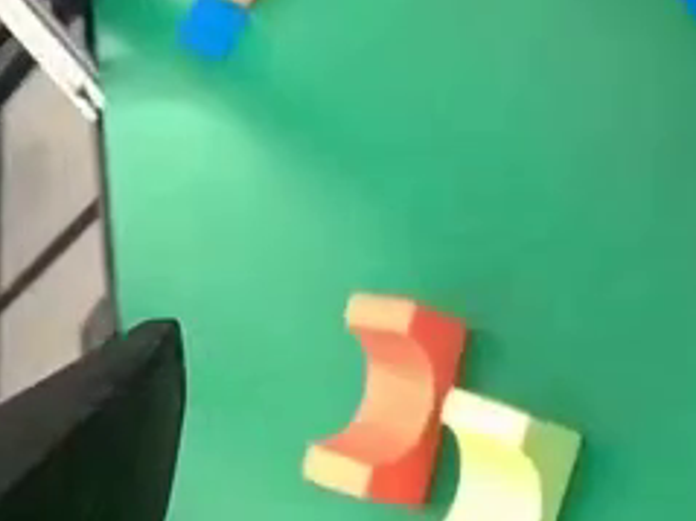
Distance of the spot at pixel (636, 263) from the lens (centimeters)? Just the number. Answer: 26.9
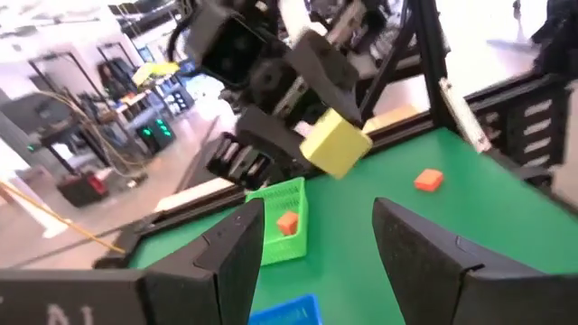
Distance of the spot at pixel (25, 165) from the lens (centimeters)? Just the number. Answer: 360.6
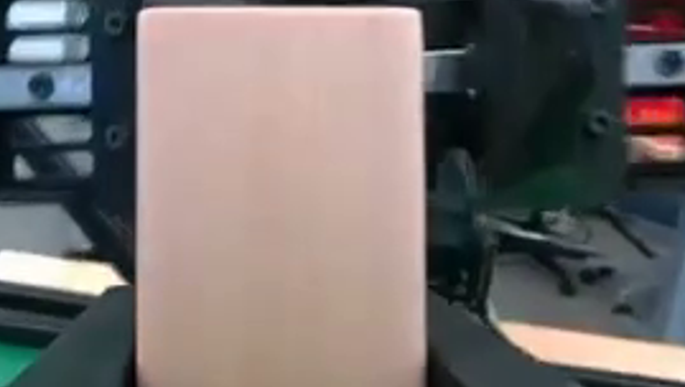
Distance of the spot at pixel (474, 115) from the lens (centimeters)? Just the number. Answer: 17.7
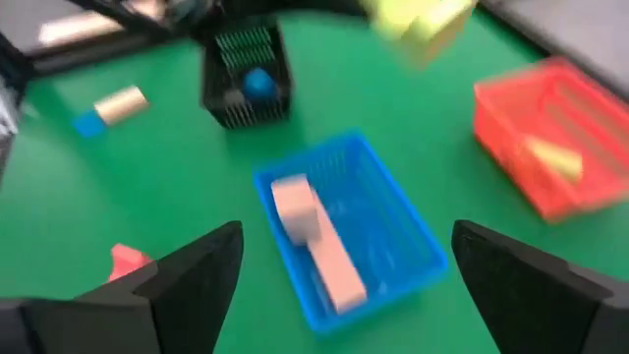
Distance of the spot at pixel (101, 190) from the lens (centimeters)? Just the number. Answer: 36.0
